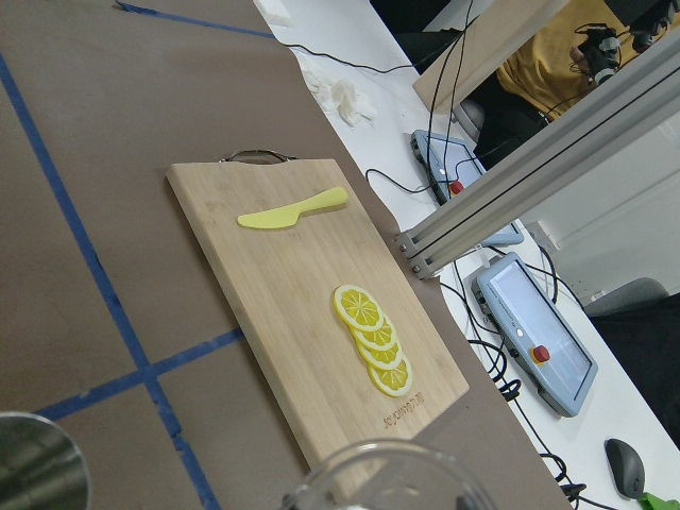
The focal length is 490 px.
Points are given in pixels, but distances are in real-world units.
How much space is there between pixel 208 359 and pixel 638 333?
1291 millimetres

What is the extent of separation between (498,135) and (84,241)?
4.131ft

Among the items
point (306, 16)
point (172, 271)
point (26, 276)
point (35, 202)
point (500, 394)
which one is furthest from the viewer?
point (306, 16)

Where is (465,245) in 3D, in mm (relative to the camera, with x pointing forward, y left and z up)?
(584, -148, 9)

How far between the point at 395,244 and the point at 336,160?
0.140 meters

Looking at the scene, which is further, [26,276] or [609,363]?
[609,363]

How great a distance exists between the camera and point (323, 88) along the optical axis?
927 millimetres

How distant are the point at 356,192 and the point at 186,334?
323mm

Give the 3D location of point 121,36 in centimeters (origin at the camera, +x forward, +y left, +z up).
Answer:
(53.2, 23.8, 23.5)

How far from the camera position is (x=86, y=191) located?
16.08 inches

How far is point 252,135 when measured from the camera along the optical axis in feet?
1.917

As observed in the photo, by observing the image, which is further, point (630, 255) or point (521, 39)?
point (630, 255)

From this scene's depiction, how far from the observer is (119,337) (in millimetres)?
363

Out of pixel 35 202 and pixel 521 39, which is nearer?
pixel 35 202

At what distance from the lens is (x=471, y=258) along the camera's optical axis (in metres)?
0.982

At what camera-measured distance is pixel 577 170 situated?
496 mm

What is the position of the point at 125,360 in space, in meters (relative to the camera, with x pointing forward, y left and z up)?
(0.357, 0.156, -0.078)

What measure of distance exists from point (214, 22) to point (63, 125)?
1.021 feet

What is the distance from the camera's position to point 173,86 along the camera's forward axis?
0.542 meters

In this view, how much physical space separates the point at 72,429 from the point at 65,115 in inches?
10.80

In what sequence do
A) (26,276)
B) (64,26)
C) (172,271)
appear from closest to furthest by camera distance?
(26,276) < (172,271) < (64,26)

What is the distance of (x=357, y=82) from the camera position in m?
1.082

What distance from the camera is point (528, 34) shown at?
1.126 m
